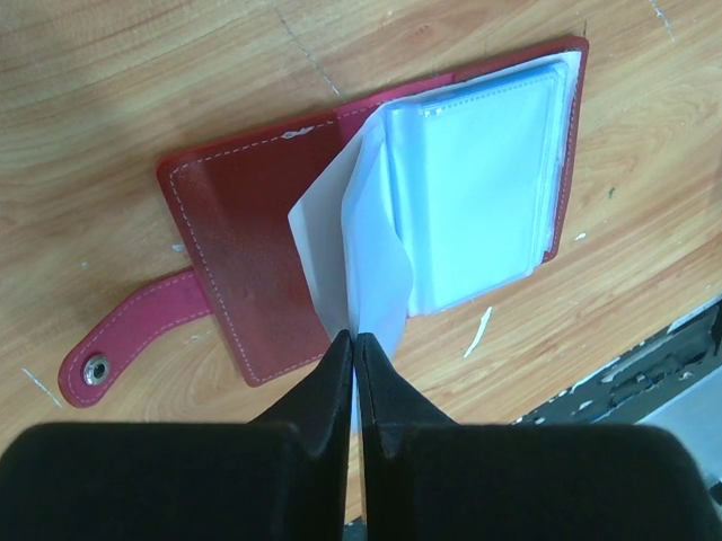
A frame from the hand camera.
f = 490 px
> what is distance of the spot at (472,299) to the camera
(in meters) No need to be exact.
I'd say 0.24 m.
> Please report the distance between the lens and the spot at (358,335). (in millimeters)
Its depth is about 136 mm.
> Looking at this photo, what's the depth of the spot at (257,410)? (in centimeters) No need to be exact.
About 22 cm from the camera.
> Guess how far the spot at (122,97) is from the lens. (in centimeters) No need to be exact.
That's 13 cm.
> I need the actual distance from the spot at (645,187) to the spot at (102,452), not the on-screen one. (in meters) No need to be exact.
Straight line: 0.28 m.
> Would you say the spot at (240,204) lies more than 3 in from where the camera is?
yes
